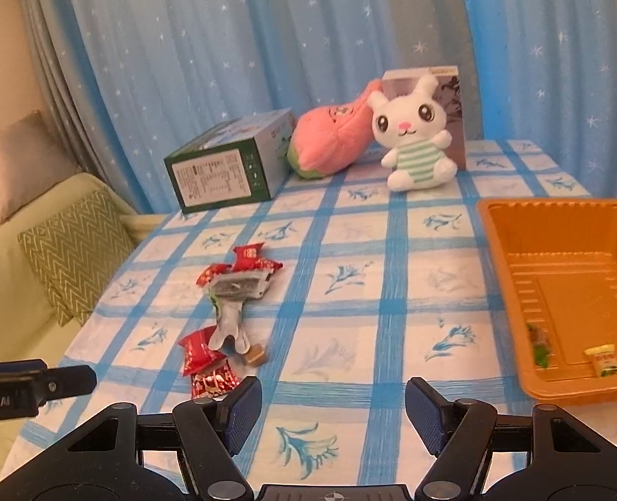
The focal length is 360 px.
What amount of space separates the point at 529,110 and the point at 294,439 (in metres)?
0.83

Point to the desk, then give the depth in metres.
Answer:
[384,271], 0.439 metres

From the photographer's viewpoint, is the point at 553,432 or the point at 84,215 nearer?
the point at 553,432

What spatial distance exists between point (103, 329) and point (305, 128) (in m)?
0.51

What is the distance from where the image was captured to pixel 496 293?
0.36 m

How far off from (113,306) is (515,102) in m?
0.92

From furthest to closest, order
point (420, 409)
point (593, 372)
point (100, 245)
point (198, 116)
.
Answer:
point (100, 245)
point (198, 116)
point (593, 372)
point (420, 409)

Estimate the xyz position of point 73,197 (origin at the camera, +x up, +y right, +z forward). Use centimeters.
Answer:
(23.8, -92.8, 123.4)

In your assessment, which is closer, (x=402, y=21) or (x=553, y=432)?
(x=553, y=432)

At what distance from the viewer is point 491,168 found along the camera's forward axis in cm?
61.8

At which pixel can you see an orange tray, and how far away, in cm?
[595, 389], 17.5 cm

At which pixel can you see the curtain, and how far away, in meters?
(237, 31), 0.867 meters

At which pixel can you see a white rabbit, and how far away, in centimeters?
[413,139], 55.4 centimeters

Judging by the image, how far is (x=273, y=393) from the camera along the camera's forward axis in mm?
326

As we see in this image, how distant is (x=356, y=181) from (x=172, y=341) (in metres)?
0.44

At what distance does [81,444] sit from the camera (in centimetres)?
6.3

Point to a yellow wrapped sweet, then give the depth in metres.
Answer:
[602,360], 0.238 metres

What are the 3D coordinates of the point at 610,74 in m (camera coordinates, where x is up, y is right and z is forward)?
(0.417, 0.638, 0.530)

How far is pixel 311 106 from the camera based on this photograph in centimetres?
94.7

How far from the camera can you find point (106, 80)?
1174 mm

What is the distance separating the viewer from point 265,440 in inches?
11.17

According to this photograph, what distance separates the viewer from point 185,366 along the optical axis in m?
0.35
